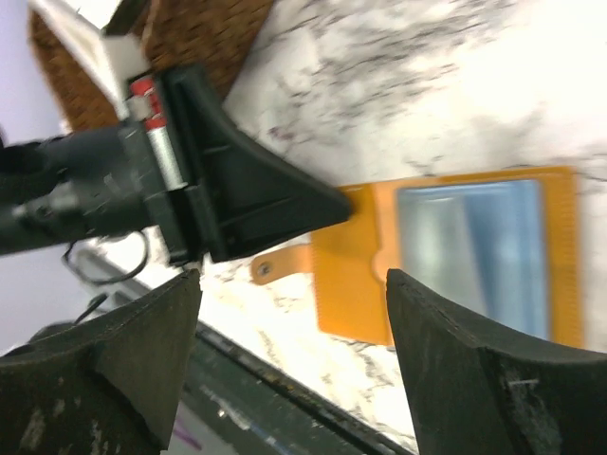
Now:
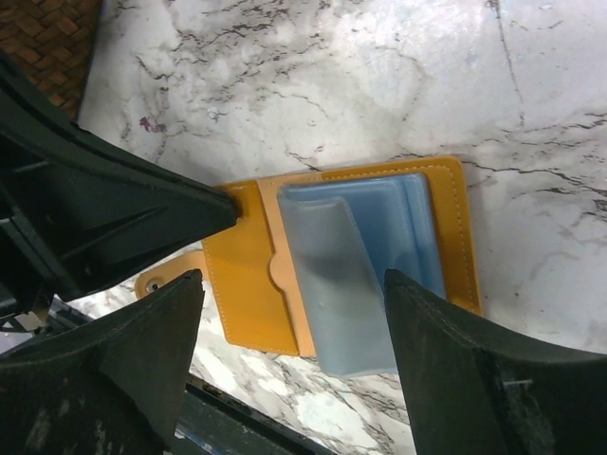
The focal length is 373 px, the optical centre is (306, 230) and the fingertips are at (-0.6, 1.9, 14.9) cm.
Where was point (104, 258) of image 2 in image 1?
[244, 233]
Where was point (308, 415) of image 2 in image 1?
[386, 410]
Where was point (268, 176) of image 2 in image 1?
[385, 180]
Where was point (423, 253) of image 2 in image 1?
[529, 251]
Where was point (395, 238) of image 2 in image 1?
[504, 236]
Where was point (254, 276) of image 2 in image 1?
[356, 269]
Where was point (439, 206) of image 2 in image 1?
[549, 208]
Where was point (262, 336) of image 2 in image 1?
[353, 327]
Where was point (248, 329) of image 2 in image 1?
[341, 320]
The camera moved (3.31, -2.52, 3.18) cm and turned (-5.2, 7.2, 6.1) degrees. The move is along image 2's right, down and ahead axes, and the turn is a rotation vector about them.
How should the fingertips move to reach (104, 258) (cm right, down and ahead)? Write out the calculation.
Match in image 1: (244, 233)
Lens distortion: small
With the camera's turn undone = (244, 233) rotated by (5.2, -7.2, -6.1) degrees = (193, 208)
Parallax in x = 193 − 104 = 89 px
Pixels from centre = 193 − 306 = -113 px
Depth = (focal length × move right − pixels from centre × move ahead) ÷ parallax = (373 × 3.31 − (-113) × 3.18) ÷ 89 = (1234.63 − (-359.34)) ÷ 89 = 1593.97 ÷ 89 = 17.9 cm
Right of the camera = (x − centre x) × depth ÷ focal length = (104 − 306) × 17.9 ÷ 373 = -9.7 cm
Down from the camera = (y − centre y) × depth ÷ focal length = (258 − 230) × 17.9 ÷ 373 = 1.3 cm
From the fingertips = (right, down, depth) − fingertips = (-9.7, 1.3, 17.9) − (-0.6, 1.9, 14.9) = (-9.1, -0.6, 3.0) cm
Is that point where the fingertips would close? no
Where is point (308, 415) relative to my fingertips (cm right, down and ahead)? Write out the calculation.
Match in image 1: (386, 410)
Lens distortion: small
With the camera's turn undone = (386, 410) rotated by (5.2, -7.2, -6.1) degrees = (352, 360)
Parallax in y = 360 − 415 = -55 px
Pixels from centre = 360 − 230 = 130 px
Depth = (focal length × move down − pixels from centre × move ahead) ÷ parallax = (373 × (-2.52) − 130 × 3.18) ÷ (-55) = (-939.96 − 413.4) ÷ (-55) = -1353.36 ÷ (-55) = 24.6 cm
Right of the camera ≈ 0.1 cm
Down from the camera ≈ 12.4 cm
From the fingertips = (right, down, depth) − fingertips = (0.1, 12.4, 24.6) − (-0.6, 1.9, 14.9) = (0.7, 10.5, 9.7) cm
Is that point where the fingertips would close? no
